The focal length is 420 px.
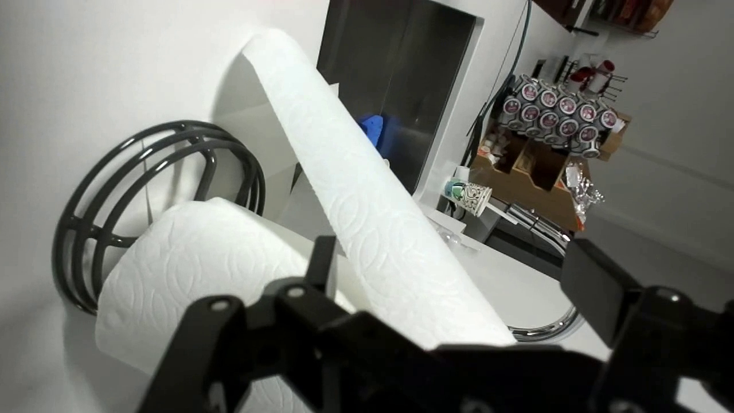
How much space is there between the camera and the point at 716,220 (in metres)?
2.811

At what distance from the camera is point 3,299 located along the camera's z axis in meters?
0.246

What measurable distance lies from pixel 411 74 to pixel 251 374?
33.34 inches

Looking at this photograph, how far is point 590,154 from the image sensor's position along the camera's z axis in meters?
1.214

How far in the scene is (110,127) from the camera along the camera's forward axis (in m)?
0.256

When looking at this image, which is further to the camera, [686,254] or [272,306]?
[686,254]

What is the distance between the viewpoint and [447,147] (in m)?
1.012

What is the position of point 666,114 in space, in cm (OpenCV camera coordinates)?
(193.4, -61.2, 275.5)

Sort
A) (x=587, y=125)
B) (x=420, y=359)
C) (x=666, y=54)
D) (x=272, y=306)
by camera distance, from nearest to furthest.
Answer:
(x=420, y=359)
(x=272, y=306)
(x=587, y=125)
(x=666, y=54)

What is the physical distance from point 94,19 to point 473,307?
25.3cm

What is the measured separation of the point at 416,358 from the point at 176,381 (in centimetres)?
4.7

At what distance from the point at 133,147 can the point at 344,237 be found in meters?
0.154

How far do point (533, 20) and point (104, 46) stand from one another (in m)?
1.227

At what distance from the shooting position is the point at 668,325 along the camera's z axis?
0.095 m

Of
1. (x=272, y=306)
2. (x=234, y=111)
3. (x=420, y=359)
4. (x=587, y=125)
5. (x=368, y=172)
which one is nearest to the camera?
(x=420, y=359)

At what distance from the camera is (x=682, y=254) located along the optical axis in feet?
9.705

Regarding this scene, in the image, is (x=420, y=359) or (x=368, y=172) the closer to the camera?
(x=420, y=359)

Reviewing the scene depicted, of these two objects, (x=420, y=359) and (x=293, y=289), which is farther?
(x=293, y=289)

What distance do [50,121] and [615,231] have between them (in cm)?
347.1

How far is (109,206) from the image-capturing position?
0.269 meters

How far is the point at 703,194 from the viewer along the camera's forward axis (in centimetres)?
279.6

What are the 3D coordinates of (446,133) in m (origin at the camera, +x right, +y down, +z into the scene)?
(0.170, -0.167, 0.940)

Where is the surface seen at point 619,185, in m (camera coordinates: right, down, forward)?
(1.790, -0.161, 3.030)
